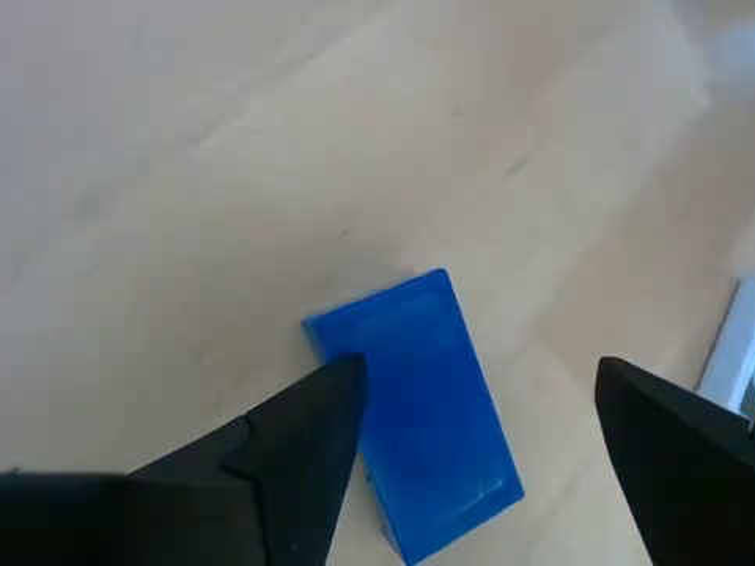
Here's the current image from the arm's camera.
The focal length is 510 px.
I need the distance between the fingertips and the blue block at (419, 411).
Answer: 1.9 cm
